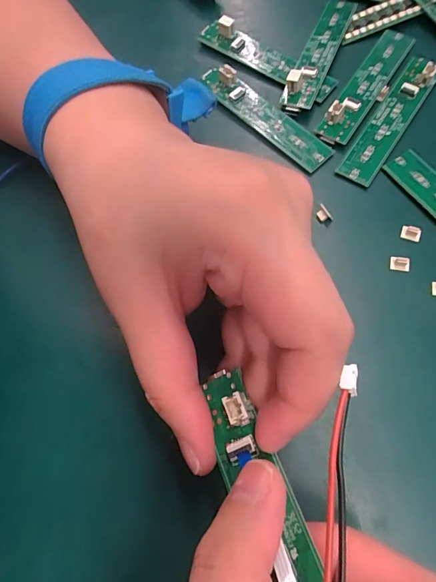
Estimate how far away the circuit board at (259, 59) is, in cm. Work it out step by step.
Opposite edges: (206, 26), (332, 90)
Physical size ≈ 7.6 cm
Size in the image = sqrt((332 - 206)^2 + (90 - 26)^2) = 141 px
Focal length ≈ 380 px
Distance = focal length * physical size / size in the image = 380 * 7.6 / 141 = 20.5 cm
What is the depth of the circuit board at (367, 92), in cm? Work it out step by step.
Opposite edges: (400, 33), (326, 142)
Physical size ≈ 6.7 cm
Size in the image = sqrt((400 - 326)^2 + (142 - 33)^2) = 132 px
Distance = focal length * physical size / size in the image = 380 * 6.7 / 132 = 19.3 cm
